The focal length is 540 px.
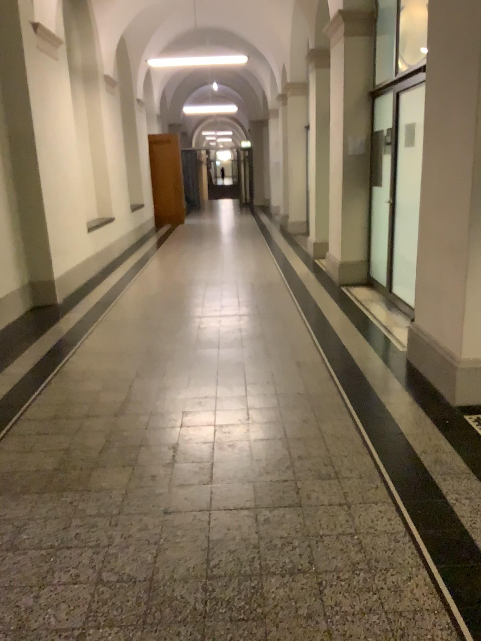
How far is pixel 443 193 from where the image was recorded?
333 cm

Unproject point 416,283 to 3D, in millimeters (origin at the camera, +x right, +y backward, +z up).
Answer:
(1178, -3623, 241)

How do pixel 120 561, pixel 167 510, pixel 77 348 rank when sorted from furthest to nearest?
pixel 77 348
pixel 167 510
pixel 120 561

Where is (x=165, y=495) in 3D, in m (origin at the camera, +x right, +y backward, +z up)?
(-0.35, -2.48, -0.82)

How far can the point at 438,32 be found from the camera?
3027mm

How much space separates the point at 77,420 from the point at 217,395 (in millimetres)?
893

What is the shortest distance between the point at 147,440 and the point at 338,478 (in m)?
1.07

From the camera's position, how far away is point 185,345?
455 cm

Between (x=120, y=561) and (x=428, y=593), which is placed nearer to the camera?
(x=428, y=593)

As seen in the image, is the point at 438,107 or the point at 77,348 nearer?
the point at 438,107

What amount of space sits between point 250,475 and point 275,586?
72 cm

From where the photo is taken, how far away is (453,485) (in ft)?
8.01

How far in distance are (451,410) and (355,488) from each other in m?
1.00

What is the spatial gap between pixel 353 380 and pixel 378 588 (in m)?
1.91

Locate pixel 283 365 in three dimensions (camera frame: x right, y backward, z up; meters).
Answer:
(0.31, -4.02, -0.35)

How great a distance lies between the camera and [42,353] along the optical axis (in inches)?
175

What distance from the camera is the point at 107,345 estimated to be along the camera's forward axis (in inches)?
183

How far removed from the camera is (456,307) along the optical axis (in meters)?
3.32

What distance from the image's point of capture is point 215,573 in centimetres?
199

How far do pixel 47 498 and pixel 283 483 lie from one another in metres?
1.10

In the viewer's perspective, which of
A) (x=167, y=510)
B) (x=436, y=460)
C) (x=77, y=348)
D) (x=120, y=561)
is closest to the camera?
(x=120, y=561)

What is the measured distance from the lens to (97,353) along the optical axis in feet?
14.7

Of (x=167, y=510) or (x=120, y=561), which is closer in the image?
(x=120, y=561)
